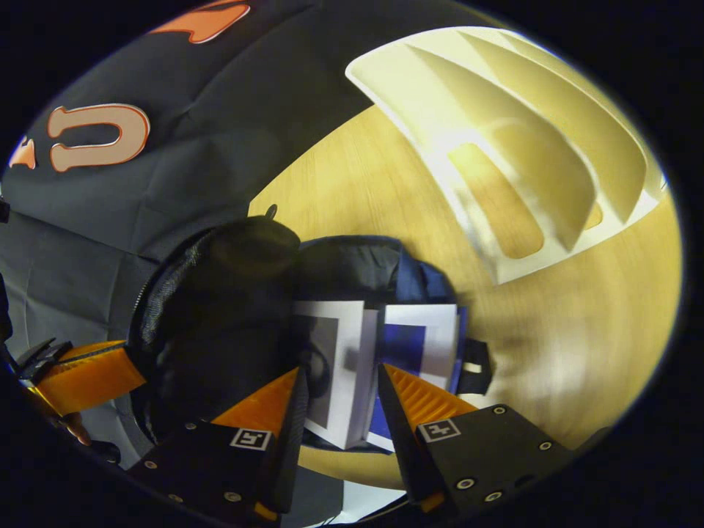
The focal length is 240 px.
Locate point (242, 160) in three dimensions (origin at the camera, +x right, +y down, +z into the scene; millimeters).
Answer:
(-263, -295, 482)

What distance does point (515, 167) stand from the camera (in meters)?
0.20

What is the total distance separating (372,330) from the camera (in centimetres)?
19.1

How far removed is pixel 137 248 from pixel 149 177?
12.54 inches

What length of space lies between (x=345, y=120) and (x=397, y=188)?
0.28m

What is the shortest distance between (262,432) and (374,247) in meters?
0.24

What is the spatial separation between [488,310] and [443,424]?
0.553 ft

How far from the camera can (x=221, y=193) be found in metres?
0.58

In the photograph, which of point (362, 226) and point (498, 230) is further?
point (362, 226)

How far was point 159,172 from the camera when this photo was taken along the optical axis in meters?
0.40

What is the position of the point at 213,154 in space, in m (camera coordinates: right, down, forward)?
(-0.318, -0.300, 0.427)

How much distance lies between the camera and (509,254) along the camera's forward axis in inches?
7.84

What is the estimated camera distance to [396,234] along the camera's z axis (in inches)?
11.44

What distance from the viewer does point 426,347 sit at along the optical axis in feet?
0.54

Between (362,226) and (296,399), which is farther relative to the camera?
(362,226)

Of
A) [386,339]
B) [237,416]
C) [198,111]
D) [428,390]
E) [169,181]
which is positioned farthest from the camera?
[169,181]

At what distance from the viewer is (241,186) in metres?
0.59

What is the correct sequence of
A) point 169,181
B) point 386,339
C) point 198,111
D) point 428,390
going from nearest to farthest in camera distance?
point 428,390
point 386,339
point 198,111
point 169,181

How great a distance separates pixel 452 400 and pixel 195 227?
813 mm

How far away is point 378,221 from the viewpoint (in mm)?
314

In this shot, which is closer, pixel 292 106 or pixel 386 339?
pixel 386 339

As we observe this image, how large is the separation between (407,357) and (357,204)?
261mm

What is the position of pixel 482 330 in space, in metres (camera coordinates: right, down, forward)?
(0.129, 0.072, 0.197)
